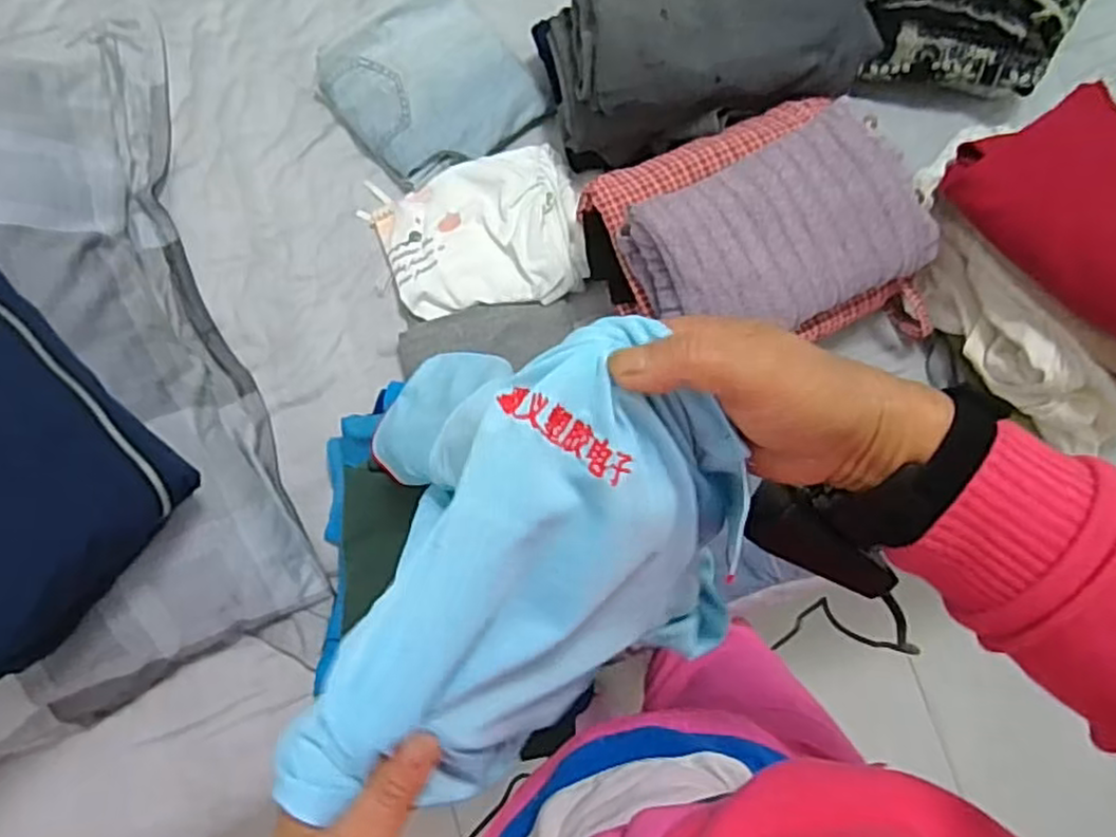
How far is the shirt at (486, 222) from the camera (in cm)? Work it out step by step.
Edge pixels: (376, 235), (579, 189)
Physical size ≈ 20.9 cm
Size in pixels = sqrt((579 - 376)^2 + (235 - 189)^2) = 208 px
Focal length ≈ 750 px
Distance = focal length * physical size / size in pixels = 750 * 20.9 / 208 = 75.4 cm
